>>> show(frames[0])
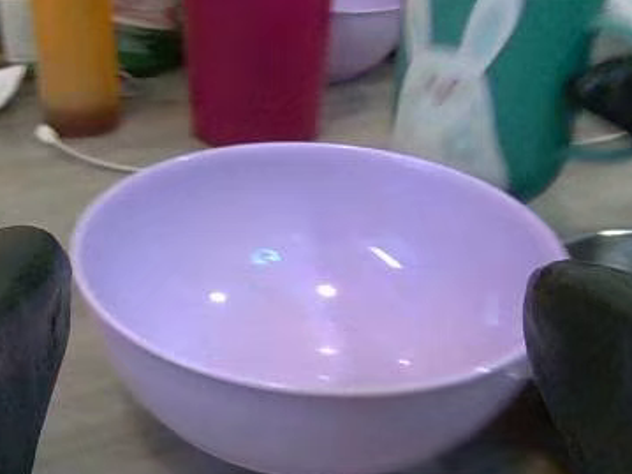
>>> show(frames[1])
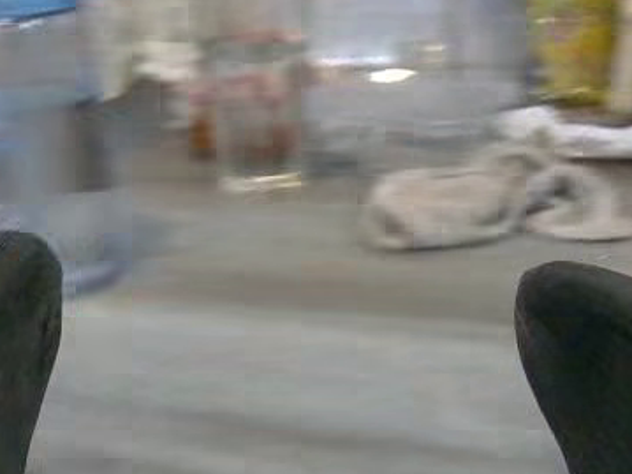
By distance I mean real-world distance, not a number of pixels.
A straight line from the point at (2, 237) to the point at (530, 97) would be 63.1 cm long.
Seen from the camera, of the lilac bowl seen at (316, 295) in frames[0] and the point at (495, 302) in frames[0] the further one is the lilac bowl seen at (316, 295) in frames[0].
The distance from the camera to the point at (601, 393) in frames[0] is 8.7 cm.
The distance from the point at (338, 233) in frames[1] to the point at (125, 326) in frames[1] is 14.6 cm.
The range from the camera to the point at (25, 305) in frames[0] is 7.9 cm.
